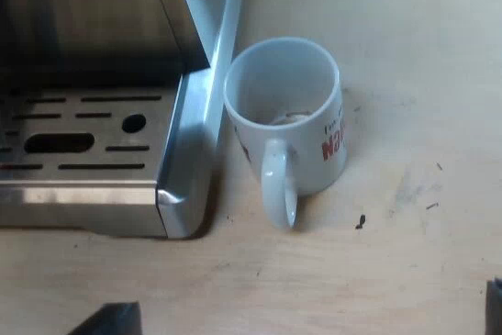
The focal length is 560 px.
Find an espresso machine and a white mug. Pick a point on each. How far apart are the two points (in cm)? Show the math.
Espresso machine: at (115, 60), depth ~ 45.5 cm
White mug: at (282, 83), depth ~ 43.3 cm
Difference across the image ~ 13.7 cm
Depth difference = 45.5 - 43.3 = 2.2 cm
Total distance = sqrt(difference across the image**2 + depth difference**2) = sqrt(13.7**2 + 2.2**2) = 13.9 cm
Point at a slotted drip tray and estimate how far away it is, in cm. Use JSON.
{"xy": [105, 134], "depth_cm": 42.8}
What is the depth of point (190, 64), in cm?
45.2
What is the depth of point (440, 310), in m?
0.39
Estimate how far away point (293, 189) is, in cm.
40.7
